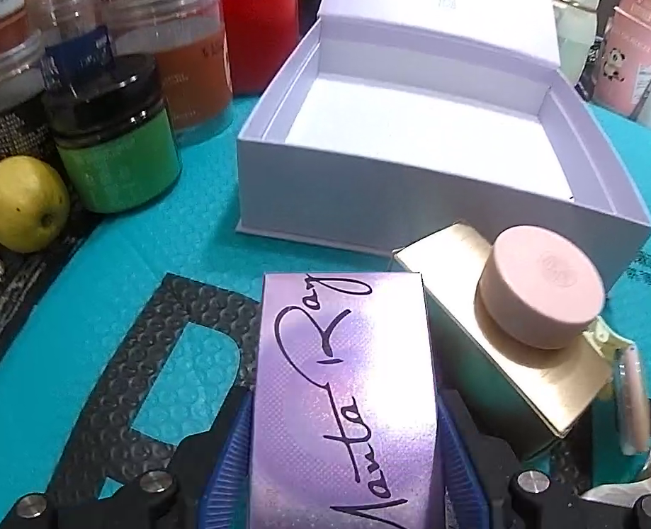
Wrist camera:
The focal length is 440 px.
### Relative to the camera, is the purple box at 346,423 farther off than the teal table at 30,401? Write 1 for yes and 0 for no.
0

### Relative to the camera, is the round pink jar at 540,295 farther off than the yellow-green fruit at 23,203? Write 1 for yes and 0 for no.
0

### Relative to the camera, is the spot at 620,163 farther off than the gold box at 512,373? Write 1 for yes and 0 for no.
1

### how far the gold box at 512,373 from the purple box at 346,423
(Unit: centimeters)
About 7.4 centimeters apart.

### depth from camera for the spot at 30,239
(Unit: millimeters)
Around 202 millimeters.

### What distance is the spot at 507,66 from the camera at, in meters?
It's about 0.339 meters away.

